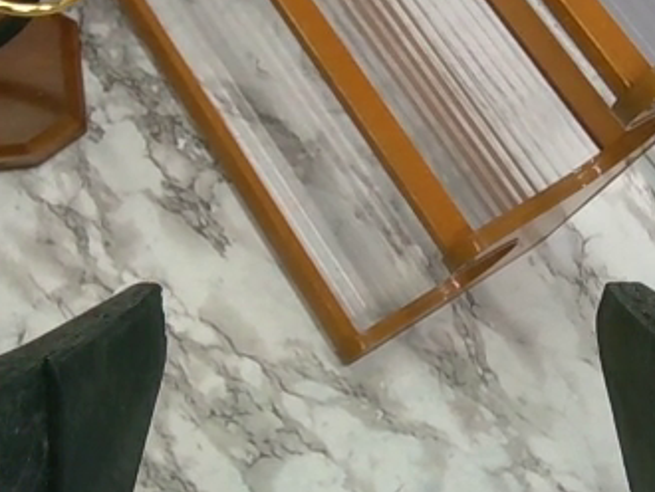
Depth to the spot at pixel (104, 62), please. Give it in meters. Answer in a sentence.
From where the picture was taken, the spot at pixel (104, 62) is about 0.591m away.
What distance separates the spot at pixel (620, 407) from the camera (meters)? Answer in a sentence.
From the viewpoint of this photo, the spot at pixel (620, 407) is 0.134m away.
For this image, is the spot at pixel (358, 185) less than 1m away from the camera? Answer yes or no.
Yes.
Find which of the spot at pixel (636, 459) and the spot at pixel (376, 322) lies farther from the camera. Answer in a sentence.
Of the spot at pixel (636, 459) and the spot at pixel (376, 322), the more distant from the viewpoint is the spot at pixel (376, 322).
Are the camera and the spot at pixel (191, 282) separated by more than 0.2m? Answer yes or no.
Yes.
